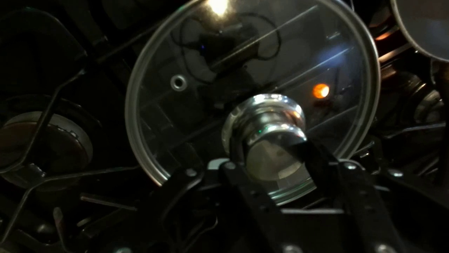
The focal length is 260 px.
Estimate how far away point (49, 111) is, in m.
0.22
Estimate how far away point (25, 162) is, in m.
0.24
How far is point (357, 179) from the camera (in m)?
0.11
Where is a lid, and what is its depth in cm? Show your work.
Location: (234, 49)
Edge pixels: (126, 99), (378, 63)
Apparent span = √((378 − 126)² + (99 − 63)²) = 255 px
Actual span ≈ 18.0 cm
Depth = focal length × actual span / apparent span = 260 × 18.0 / 255 = 18.4 cm
